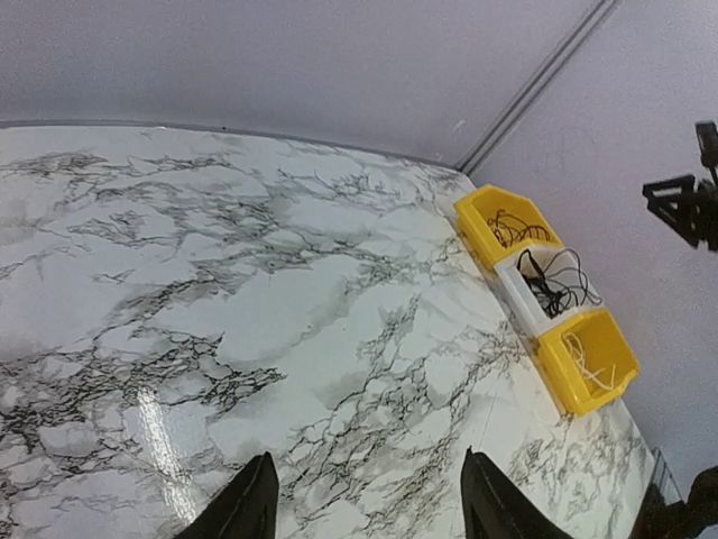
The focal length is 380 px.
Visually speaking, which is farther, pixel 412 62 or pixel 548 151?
pixel 548 151

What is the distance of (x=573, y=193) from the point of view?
2.137ft

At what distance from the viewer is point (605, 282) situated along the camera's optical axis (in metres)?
0.619

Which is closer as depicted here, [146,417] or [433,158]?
[146,417]

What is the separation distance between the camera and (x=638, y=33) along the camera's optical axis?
0.487 m

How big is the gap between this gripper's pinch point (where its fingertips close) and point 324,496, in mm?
174

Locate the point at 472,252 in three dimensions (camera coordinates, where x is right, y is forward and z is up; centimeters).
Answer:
(16.2, 56.1, 3.8)

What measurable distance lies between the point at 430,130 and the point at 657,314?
54.4 cm

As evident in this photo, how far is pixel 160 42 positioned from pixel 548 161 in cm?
69.8

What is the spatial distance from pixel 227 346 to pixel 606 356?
556mm

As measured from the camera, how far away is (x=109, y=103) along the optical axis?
13.36 inches

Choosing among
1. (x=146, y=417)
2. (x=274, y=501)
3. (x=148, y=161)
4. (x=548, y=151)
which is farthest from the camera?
(x=548, y=151)

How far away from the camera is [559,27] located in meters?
0.552

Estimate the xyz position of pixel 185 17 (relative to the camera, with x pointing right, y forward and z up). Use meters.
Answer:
(-0.193, 0.308, 0.277)

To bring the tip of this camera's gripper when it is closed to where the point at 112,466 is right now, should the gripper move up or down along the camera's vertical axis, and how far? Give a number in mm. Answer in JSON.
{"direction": "down", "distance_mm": 61}

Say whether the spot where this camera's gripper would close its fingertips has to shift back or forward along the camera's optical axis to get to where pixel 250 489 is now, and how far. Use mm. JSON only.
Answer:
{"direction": "back", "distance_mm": 20}

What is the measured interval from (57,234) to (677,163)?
85.2cm

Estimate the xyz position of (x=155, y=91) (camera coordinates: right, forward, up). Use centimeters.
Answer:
(-24.8, 36.2, 21.8)

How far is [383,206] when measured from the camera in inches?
20.00

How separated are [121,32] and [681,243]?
0.857 m

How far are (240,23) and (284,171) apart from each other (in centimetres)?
19.0

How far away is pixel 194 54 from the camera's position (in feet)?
1.153

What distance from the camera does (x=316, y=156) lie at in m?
0.504

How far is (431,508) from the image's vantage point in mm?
264

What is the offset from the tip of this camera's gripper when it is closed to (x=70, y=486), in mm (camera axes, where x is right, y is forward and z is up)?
(-174, 58, -69)

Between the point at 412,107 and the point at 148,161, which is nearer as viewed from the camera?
the point at 148,161

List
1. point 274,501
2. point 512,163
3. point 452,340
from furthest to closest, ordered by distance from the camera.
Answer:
point 512,163 > point 452,340 > point 274,501
